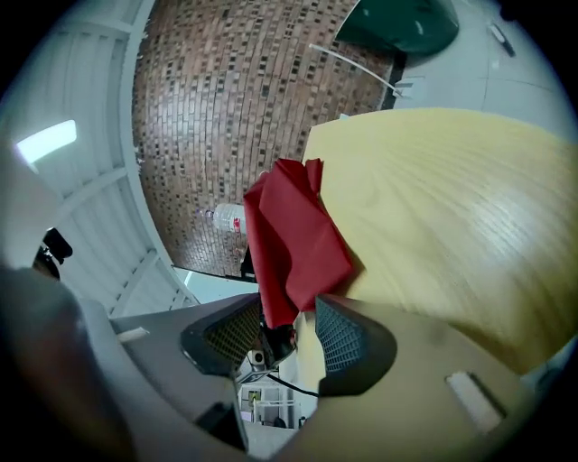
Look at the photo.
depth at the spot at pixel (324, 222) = 19.0 cm
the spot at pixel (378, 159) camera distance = 11.6 cm
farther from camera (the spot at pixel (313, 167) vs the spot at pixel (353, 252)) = the spot at pixel (313, 167)
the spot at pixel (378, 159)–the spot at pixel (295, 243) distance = 16.0 cm
